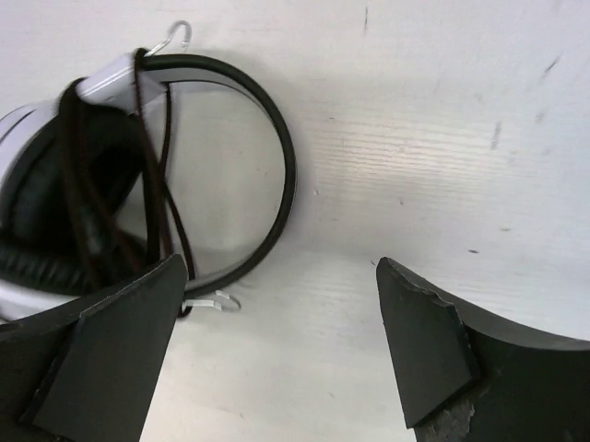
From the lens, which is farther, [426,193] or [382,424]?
[382,424]

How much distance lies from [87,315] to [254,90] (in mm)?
155

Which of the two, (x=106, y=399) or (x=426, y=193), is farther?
(x=426, y=193)

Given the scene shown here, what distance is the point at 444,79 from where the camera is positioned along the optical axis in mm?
210

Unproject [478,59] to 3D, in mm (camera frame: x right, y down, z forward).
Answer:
(105, -96, 204)

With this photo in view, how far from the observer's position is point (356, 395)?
0.804ft

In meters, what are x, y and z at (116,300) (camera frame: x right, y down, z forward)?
(-0.047, 0.020, 0.095)

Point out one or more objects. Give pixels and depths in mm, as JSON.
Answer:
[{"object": "black headband", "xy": [289, 176], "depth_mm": 220}]

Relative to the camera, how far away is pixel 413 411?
4.23 inches

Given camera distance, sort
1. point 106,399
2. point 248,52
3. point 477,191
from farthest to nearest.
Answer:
point 248,52, point 477,191, point 106,399

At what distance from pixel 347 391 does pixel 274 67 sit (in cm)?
22.3

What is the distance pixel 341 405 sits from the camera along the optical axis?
0.248 m

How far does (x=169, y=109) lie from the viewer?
0.253 meters

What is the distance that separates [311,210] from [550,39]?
6.45 inches

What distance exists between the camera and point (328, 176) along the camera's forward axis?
9.17 inches

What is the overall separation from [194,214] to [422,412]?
0.666ft

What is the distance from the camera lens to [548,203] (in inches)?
8.01

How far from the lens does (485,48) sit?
20.2 centimetres
